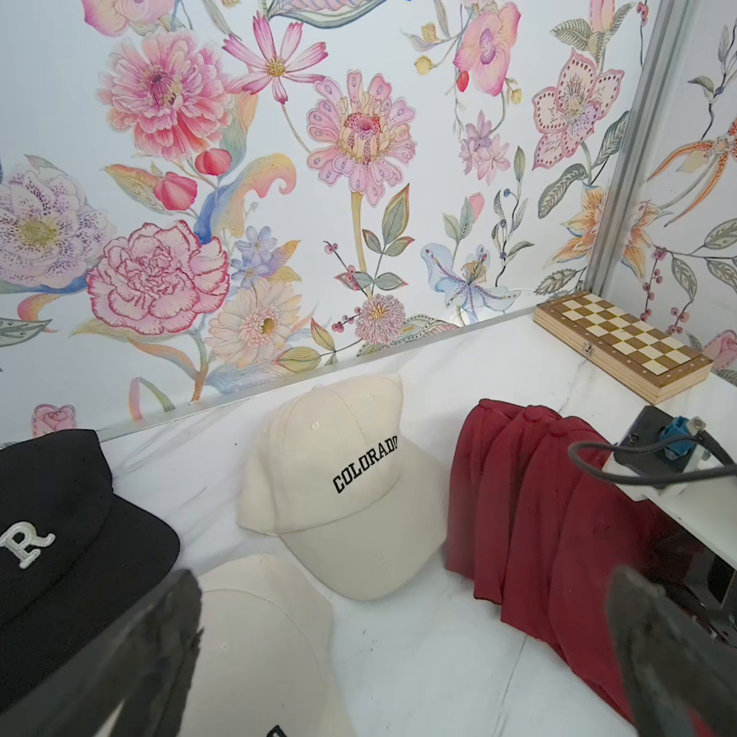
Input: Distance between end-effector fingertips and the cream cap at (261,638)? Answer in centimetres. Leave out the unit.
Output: 21.4
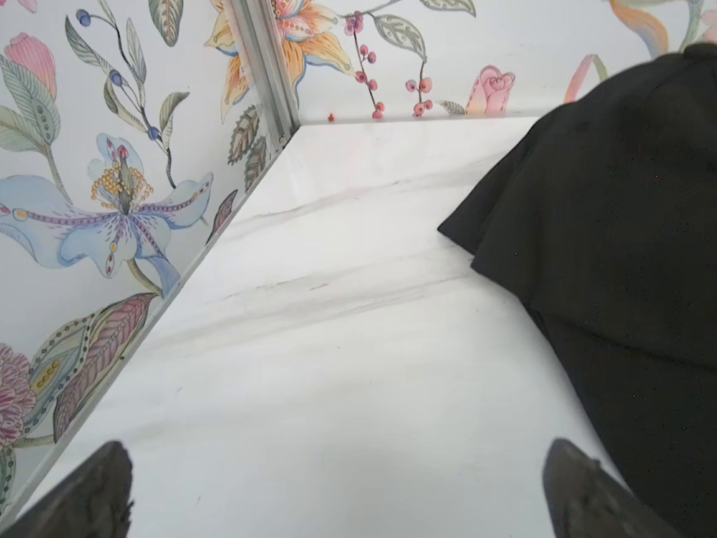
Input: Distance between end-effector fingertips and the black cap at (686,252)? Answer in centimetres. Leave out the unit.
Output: 18.3
